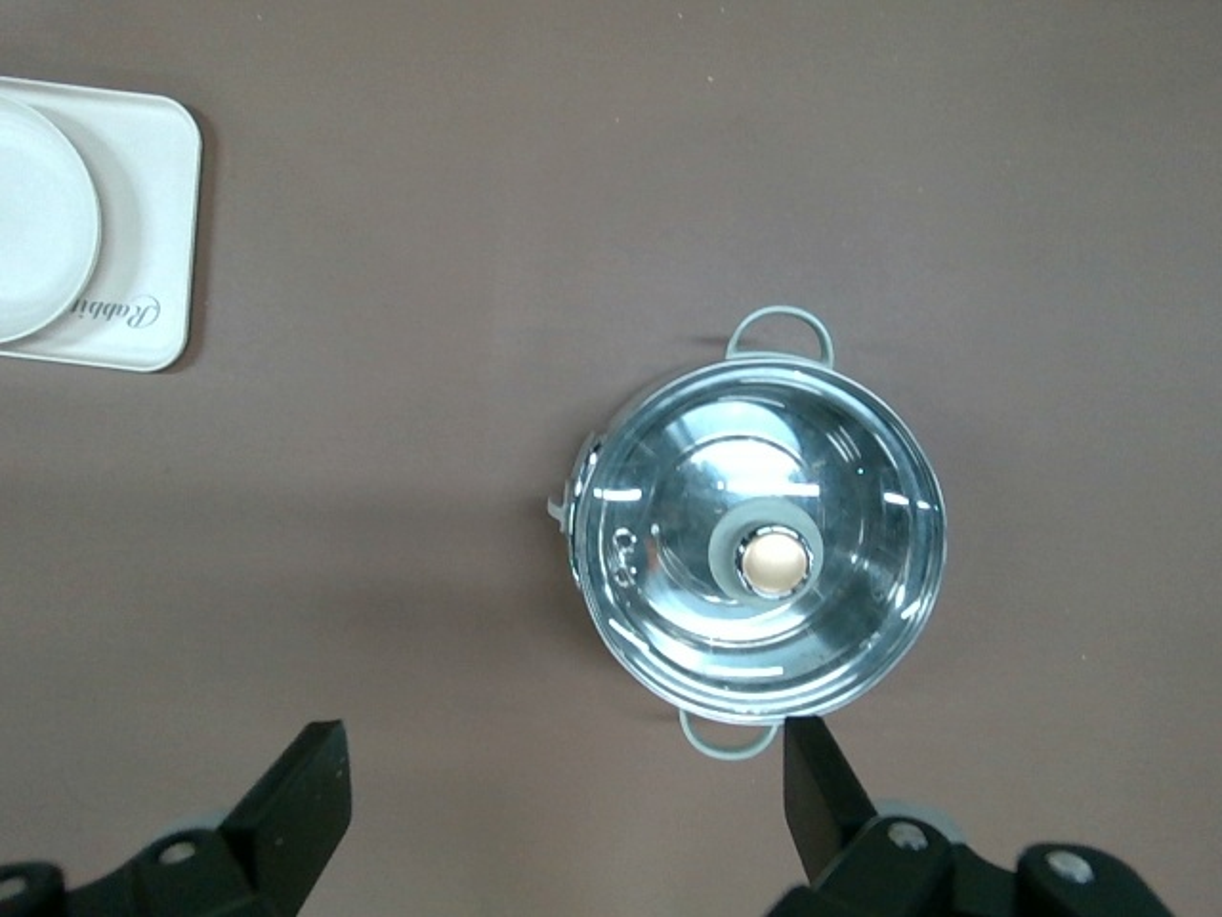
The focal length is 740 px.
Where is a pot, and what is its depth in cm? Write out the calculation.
Position in the image: (753, 520)
Edge pixels: (650, 390), (867, 688)
Apparent span = sqrt((867 - 650)^2 + (688 - 390)^2) = 369 px
True span: about 24.2 cm
Distance from the camera = focal length * true span / apparent span = 740 * 24.2 / 369 = 48.5 cm
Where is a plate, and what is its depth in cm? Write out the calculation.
Position in the image: (48, 199)
Edge pixels: (50, 123), (50, 321)
Apparent span = 321 - 123 = 198 px
True span: about 15.9 cm
Distance from the camera = focal length * true span / apparent span = 740 * 15.9 / 198 = 59.4 cm
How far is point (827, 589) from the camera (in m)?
0.55
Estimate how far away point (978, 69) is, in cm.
58.1
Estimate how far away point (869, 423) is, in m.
0.48
